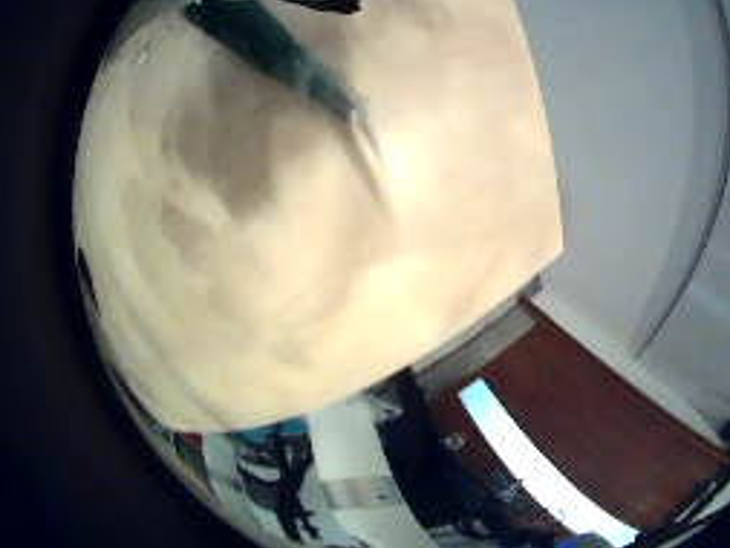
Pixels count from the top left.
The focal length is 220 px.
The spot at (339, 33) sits 7.2cm from the camera.
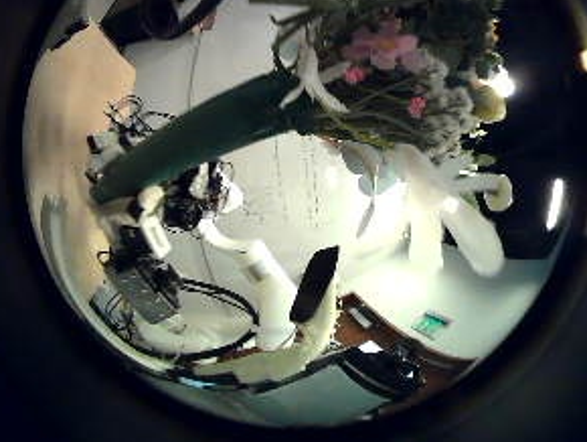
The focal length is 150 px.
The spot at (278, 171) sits 108.5cm from the camera.
